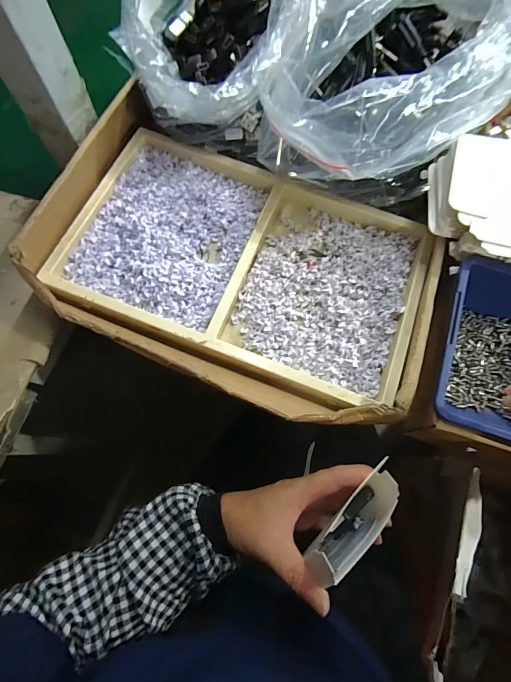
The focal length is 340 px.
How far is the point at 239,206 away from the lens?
0.345 m

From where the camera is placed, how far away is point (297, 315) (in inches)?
12.34

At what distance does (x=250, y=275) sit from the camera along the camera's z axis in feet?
1.062

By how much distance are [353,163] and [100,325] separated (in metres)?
0.243

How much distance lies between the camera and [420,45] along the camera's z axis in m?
0.317

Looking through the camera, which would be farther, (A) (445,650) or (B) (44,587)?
(A) (445,650)

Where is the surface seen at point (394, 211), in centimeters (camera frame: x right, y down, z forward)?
(14.1, -13.1, 33.9)

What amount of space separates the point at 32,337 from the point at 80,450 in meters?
0.320

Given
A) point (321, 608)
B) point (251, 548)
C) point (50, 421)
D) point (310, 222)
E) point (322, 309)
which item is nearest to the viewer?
point (321, 608)

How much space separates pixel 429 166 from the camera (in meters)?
0.298

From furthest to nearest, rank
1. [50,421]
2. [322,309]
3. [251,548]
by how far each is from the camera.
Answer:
[50,421], [322,309], [251,548]

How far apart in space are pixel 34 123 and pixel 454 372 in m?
0.427

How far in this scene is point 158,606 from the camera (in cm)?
27.8

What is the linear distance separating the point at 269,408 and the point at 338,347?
8.3 cm

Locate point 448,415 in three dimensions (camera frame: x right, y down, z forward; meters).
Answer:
(0.139, 0.053, 0.243)

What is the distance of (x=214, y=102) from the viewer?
0.904 feet

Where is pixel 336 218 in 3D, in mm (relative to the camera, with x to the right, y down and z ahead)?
(84, -128, 350)

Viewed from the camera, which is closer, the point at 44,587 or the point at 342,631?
the point at 44,587

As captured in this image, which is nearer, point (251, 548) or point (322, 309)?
point (251, 548)

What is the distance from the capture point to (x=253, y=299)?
31.6 centimetres

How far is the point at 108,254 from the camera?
12.31 inches

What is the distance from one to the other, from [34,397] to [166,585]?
203 mm

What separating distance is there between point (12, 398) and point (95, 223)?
0.175 meters
